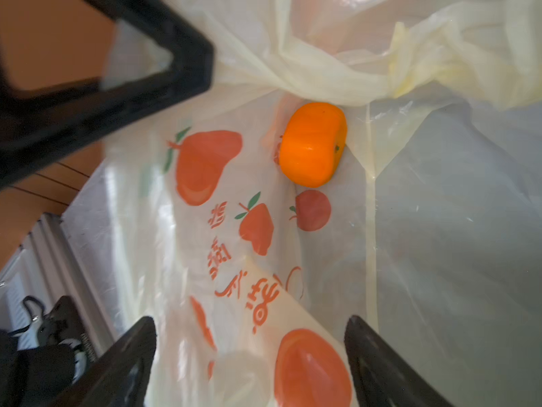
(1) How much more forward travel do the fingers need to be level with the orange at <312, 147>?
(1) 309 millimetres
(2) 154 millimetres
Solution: (2)
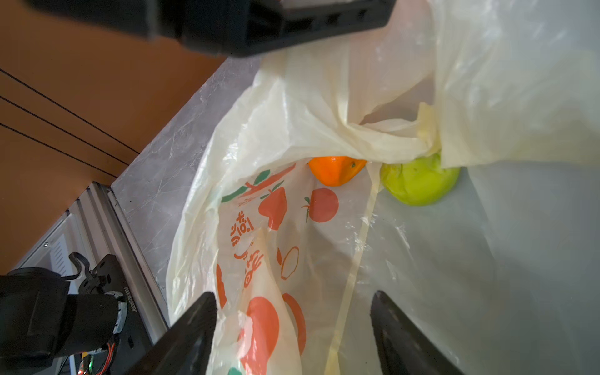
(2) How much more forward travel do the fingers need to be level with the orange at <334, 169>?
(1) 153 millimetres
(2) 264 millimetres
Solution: (1)
